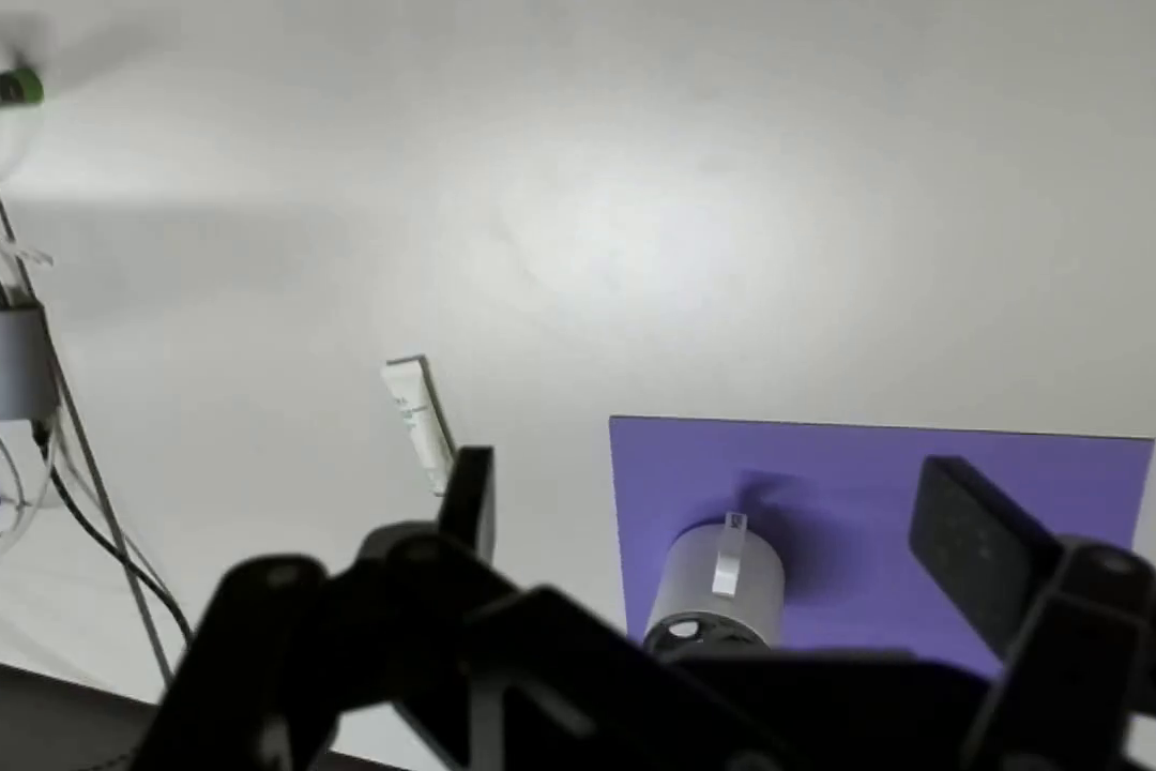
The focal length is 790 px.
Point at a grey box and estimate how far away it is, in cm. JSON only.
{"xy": [13, 363], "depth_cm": 63.2}
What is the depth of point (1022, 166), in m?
0.408
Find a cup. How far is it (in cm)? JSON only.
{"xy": [713, 578], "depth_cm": 49.9}
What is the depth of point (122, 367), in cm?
65.2
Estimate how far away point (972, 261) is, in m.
0.436
